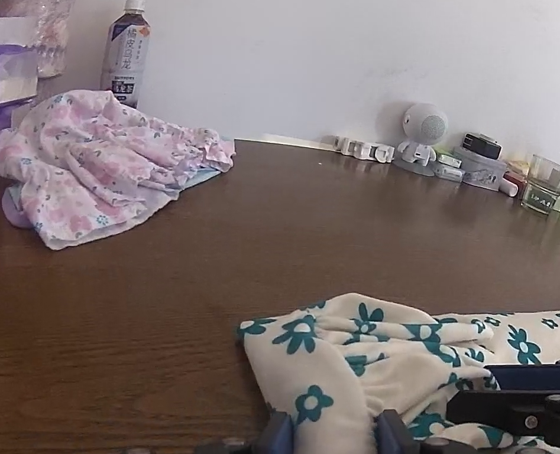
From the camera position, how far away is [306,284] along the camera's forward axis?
0.992 feet

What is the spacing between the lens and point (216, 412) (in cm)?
17.8

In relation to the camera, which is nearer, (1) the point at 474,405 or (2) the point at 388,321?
(1) the point at 474,405

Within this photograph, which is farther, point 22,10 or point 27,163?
point 22,10

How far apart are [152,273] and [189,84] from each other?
49.5 centimetres

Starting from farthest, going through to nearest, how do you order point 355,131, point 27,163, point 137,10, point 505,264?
point 355,131
point 137,10
point 505,264
point 27,163

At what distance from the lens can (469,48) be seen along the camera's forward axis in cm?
78.1

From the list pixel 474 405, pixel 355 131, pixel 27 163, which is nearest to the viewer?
pixel 474 405

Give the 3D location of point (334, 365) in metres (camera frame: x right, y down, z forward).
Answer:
(0.021, 0.054, 0.165)

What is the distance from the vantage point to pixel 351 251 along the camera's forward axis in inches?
14.55

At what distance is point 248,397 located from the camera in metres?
0.190

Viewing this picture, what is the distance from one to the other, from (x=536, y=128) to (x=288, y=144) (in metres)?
0.604

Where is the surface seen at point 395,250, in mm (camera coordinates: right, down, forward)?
(106, 20, 397)

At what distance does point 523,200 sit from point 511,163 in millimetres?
161

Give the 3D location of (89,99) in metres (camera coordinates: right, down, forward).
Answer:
(-0.195, -0.138, 0.410)

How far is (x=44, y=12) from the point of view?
1.566ft

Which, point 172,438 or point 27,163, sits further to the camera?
point 27,163

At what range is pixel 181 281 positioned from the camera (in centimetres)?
27.6

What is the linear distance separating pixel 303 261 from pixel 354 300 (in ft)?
0.348

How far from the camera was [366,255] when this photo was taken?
36.8 centimetres

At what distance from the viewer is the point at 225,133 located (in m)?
0.742

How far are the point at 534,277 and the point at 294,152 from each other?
1.356 ft

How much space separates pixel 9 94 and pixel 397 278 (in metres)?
0.442
